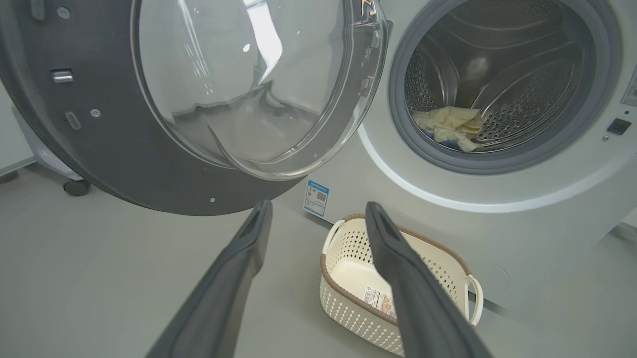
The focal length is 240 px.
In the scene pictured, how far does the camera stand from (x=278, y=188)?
426 mm

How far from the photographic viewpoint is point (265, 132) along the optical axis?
12.91 inches

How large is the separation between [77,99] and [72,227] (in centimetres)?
65.1

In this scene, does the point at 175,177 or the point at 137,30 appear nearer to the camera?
the point at 137,30

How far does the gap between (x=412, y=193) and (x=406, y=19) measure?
33.6cm

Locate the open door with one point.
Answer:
(164, 100)

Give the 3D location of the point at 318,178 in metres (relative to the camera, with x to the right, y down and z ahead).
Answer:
(0.005, 0.012, 0.645)

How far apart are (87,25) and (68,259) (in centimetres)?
62.9

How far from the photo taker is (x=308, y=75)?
32.1 cm

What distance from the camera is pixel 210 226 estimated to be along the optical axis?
0.674 meters

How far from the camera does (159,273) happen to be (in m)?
0.544

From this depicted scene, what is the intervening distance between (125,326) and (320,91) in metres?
0.564

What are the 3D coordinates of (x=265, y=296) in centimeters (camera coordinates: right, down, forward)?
(-11.4, 27.1, 53.6)

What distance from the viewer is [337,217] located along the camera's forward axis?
674mm

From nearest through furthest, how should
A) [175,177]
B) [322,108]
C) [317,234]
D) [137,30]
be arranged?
[137,30] < [175,177] < [322,108] < [317,234]

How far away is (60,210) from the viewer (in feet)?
2.121

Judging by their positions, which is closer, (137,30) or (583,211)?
(137,30)

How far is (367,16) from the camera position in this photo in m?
0.305
